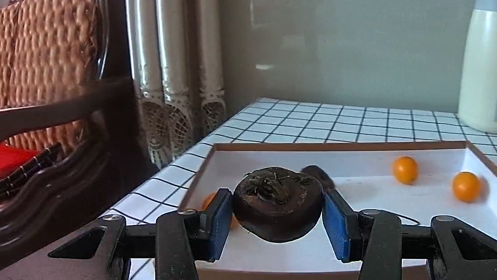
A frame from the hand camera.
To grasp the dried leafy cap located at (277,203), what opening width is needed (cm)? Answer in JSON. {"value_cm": 3.7}
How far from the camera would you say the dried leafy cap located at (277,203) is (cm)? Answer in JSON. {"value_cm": 13.4}
